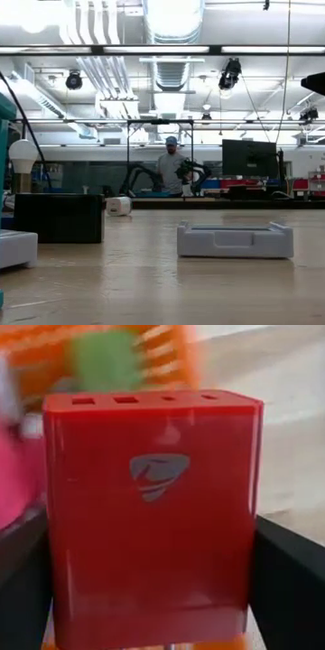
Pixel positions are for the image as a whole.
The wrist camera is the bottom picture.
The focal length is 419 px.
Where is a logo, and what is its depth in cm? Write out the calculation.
Pixel: (156, 470)
Edge pixels: (137, 482), (186, 456)
Span in the image = sqrt((186 - 137)^2 + (482 - 456)^2) = 55 px
Physical span ≈ 1.1 cm
Depth = focal length * physical span / span in the image = 419 * 1.1 / 55 = 8.4 cm
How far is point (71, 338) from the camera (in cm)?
15.8
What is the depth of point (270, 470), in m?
0.20
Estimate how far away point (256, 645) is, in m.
0.21
